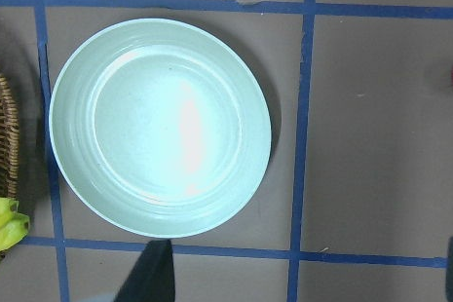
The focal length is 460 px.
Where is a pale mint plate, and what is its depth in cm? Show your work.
Pixel: (159, 124)
Opposite edges: (50, 128), (270, 128)
Apparent size = 270 - 50 = 220 px
Actual size ≈ 19.4 cm
Distance = focal length × actual size / apparent size = 460 × 19.4 / 220 = 40.6 cm
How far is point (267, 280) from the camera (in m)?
0.46
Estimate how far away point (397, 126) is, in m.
0.41
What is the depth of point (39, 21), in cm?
40.4
